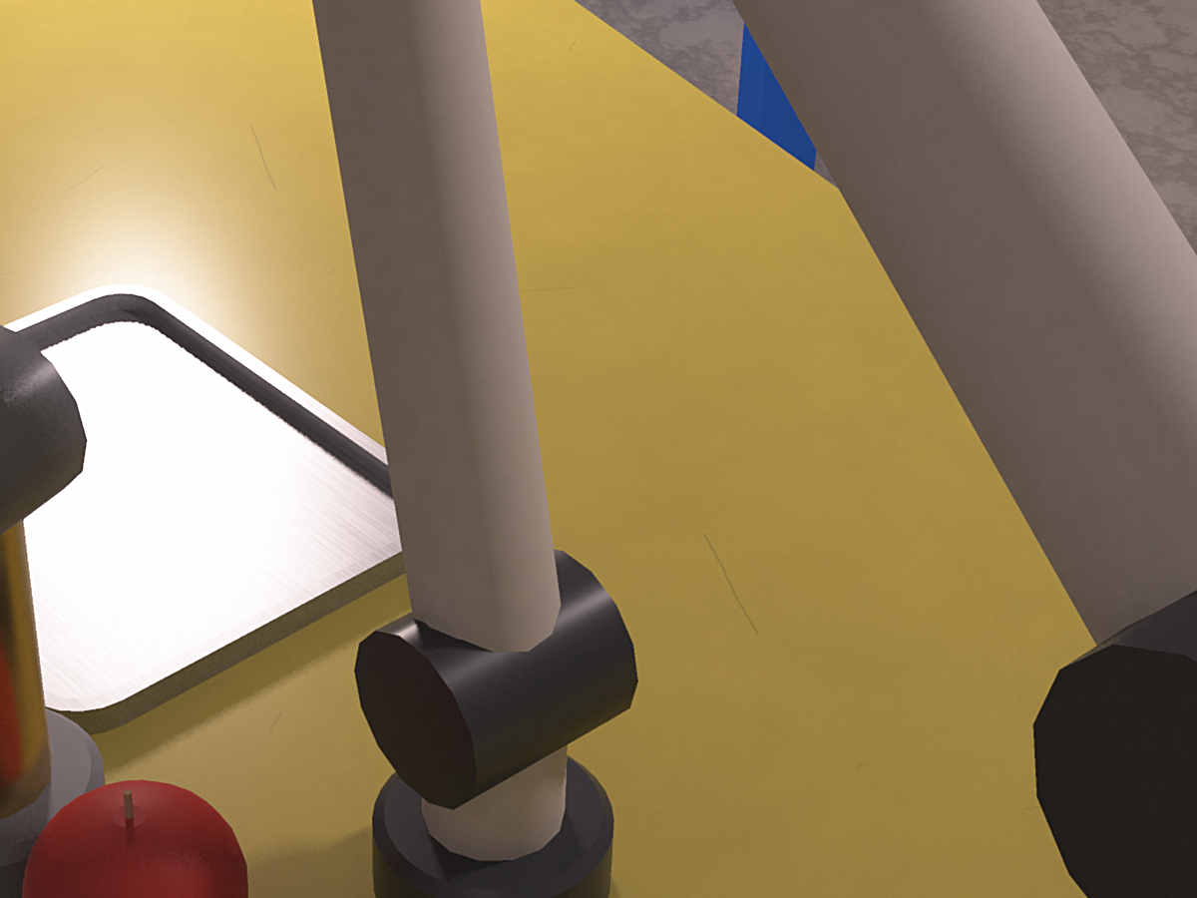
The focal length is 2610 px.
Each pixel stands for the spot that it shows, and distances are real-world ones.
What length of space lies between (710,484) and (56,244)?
1.110ft

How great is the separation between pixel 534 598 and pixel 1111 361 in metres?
0.40

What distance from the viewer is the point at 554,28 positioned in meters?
1.39

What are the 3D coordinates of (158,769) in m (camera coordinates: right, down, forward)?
(-0.155, 0.113, 0.918)

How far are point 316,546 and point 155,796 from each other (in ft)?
0.71

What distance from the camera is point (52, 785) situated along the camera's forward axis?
859mm

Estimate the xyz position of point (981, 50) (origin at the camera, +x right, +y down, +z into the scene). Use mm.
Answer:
(64, -67, 438)

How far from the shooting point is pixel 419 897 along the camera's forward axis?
835 millimetres

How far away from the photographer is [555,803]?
0.84m

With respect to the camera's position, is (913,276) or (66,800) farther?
(66,800)

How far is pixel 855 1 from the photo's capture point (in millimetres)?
447

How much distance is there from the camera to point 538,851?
0.84m

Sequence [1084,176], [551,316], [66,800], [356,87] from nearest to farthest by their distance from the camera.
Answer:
[1084,176] < [356,87] < [66,800] < [551,316]

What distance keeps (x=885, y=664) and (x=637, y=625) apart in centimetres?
9.5

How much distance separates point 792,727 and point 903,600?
0.09 meters

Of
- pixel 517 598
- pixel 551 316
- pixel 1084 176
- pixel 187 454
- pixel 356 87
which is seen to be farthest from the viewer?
pixel 551 316

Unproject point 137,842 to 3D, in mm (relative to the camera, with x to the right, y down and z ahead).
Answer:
(-142, 121, 799)

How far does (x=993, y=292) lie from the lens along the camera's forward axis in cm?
42.5

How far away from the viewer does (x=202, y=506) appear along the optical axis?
103.5cm

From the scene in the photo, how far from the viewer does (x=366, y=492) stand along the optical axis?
104.7 centimetres

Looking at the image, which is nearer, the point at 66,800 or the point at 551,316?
the point at 66,800

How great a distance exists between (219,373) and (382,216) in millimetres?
393

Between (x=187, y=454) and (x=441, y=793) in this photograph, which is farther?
(x=187, y=454)
